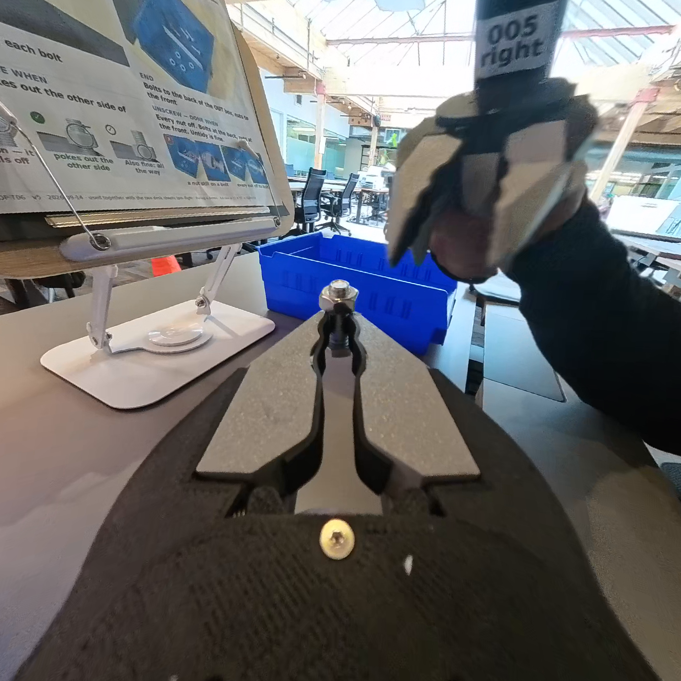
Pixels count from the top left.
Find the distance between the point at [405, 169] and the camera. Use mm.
154 millimetres

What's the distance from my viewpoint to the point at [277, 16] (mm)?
4609 millimetres

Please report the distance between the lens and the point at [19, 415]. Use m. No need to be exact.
0.25 metres

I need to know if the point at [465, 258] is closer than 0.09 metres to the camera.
no

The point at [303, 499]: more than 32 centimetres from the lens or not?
no

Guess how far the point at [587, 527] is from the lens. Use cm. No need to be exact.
21 centimetres

